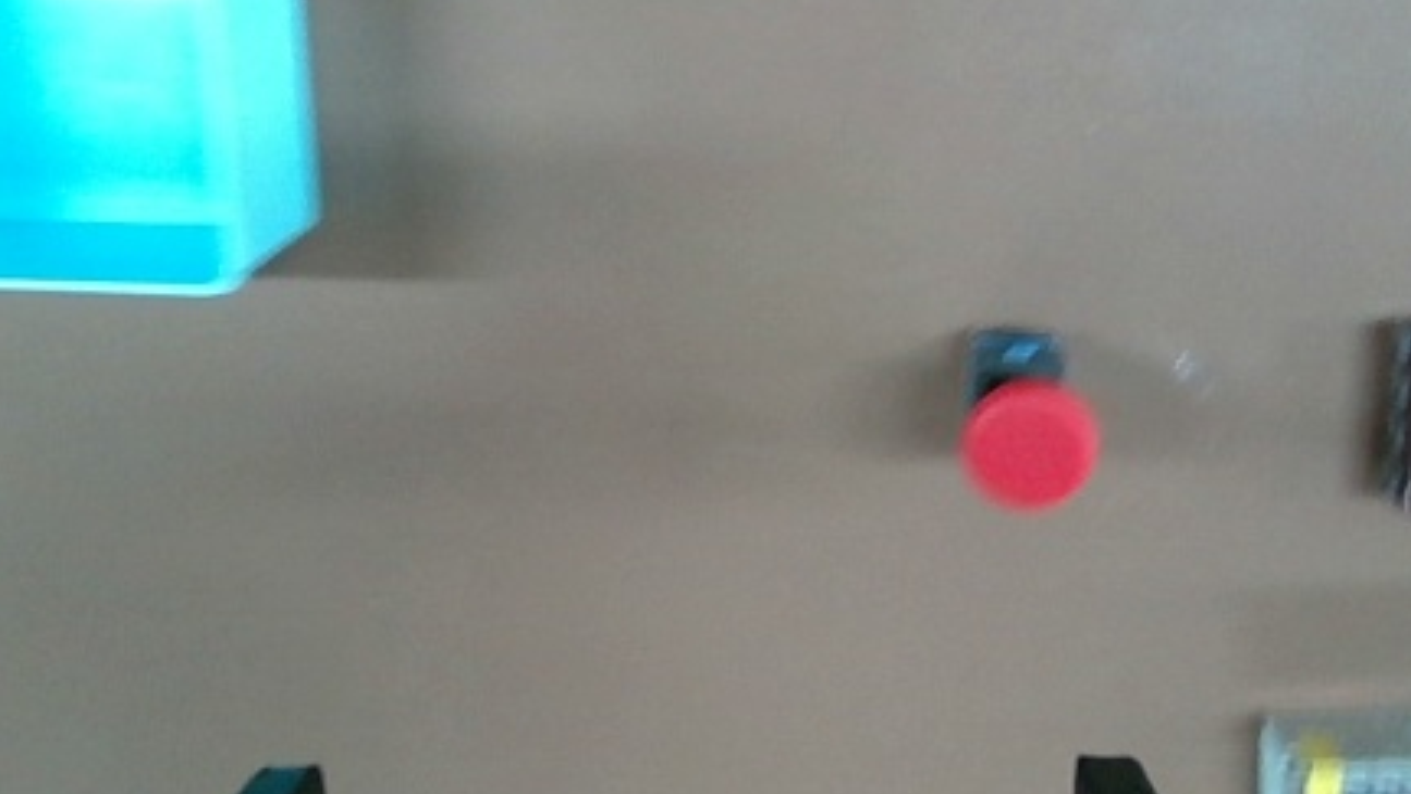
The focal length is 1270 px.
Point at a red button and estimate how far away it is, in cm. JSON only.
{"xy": [1033, 436], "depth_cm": 36.3}
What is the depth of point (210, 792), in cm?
49.9
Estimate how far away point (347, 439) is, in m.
0.460
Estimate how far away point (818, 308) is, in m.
0.436
